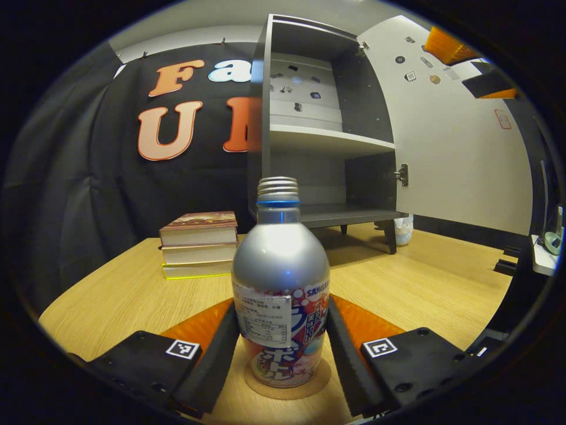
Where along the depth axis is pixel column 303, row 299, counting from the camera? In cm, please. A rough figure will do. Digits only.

9

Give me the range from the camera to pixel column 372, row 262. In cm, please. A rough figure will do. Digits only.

42

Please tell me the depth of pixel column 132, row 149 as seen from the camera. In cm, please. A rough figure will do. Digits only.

60

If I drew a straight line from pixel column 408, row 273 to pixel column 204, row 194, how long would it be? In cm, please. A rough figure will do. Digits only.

75

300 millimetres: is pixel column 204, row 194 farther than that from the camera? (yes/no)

yes

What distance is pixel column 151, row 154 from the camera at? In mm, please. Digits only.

637

